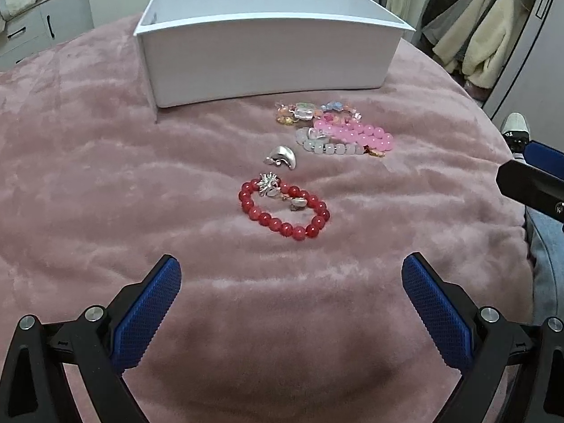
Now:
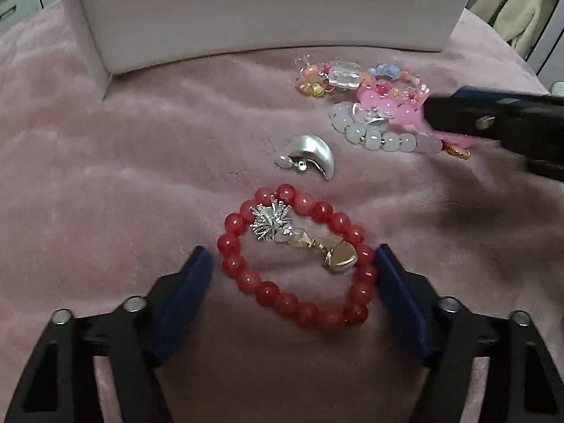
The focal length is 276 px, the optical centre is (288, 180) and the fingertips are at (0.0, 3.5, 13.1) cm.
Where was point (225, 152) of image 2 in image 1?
[237, 156]
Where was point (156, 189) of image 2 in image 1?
[198, 173]
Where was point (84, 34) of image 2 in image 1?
[147, 84]
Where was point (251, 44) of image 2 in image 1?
[249, 92]
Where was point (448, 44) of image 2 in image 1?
[386, 81]
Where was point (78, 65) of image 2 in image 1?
[131, 98]
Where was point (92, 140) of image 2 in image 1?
[152, 148]
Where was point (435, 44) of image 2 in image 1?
[373, 84]
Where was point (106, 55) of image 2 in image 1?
[158, 96]
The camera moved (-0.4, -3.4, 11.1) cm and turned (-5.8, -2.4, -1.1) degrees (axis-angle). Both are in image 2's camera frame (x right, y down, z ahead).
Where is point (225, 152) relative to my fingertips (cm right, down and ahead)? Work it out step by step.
Same point in image 1: (237, 156)
Lens distortion: small
Corrected for the turn = (237, 156) rotated by (5.8, 2.4, 1.1) degrees = (249, 127)
Parallax in y = 127 - 152 = -25 px
Pixels from centre = 127 - 180 = -53 px
Depth = (focal length * move down - pixels from centre * move ahead) / parallax = (276 * (-3.4) - (-53) * 11.1) / (-25) = (-938.4 - (-588.3)) / (-25) = -350.1 / (-25) = 14.0 cm
Right of the camera = (x - centre x) * depth / focal length = (225 - 288) * 14.0 / 276 = -3.2 cm
Down from the camera = (y - centre y) * depth / focal length = (152 - 180) * 14.0 / 276 = -1.4 cm
From the fingertips = (right, down, depth) - fingertips = (-3.2, -1.4, 14.0) - (0.0, 3.5, 13.1) = (-3.2, -4.9, 0.9) cm
Would the fingertips close on that exact spot? no
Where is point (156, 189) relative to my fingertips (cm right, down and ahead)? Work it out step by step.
Same point in image 1: (198, 173)
Lens distortion: too large to triangulate
Estimated depth ≈ 11.8 cm
Right of the camera ≈ -6.1 cm
Down from the camera ≈ 0.4 cm
From the fingertips = (right, down, depth) - fingertips = (-6.1, 0.4, 11.8) - (0.0, 3.5, 13.1) = (-6.1, -3.1, -1.3) cm
Would the fingertips close on that exact spot? no
